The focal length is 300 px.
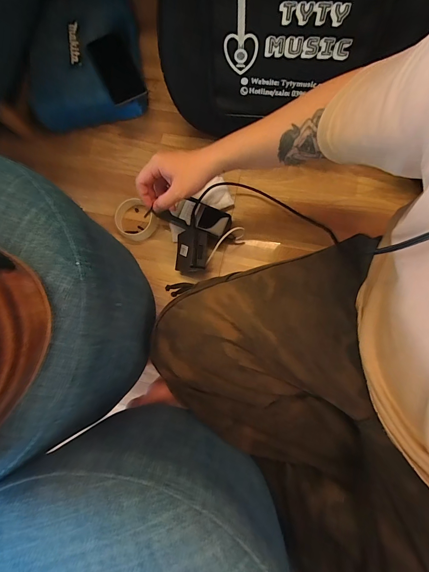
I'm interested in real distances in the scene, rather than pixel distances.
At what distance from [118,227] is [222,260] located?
0.756ft

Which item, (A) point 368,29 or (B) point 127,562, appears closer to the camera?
(B) point 127,562

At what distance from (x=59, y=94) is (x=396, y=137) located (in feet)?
2.10

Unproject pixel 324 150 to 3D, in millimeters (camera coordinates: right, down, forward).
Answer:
(117, -144, 323)

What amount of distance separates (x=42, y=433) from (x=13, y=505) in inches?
2.08

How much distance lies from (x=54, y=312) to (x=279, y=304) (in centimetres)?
26.6

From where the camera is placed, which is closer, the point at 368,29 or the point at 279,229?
the point at 368,29

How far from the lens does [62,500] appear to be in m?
0.24

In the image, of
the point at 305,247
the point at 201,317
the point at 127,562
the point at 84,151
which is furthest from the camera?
the point at 84,151

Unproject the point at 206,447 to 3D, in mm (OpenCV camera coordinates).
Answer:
(-10, 193, 361)

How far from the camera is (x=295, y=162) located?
44.2cm

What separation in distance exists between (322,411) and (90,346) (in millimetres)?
323

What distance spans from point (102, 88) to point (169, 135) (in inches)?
6.04

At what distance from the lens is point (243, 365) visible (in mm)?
376

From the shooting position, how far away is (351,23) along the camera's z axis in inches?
16.24

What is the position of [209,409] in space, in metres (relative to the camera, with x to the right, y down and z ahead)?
(-0.007, 0.169, 0.412)

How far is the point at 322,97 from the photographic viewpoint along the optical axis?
378 mm

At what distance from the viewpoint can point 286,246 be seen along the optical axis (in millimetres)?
621

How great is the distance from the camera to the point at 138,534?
22.5 cm

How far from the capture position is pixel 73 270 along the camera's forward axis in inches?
10.82

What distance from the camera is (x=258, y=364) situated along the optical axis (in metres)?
0.38

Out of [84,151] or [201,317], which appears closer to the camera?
[201,317]

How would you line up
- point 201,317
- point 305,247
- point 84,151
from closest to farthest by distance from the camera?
point 201,317 < point 305,247 < point 84,151
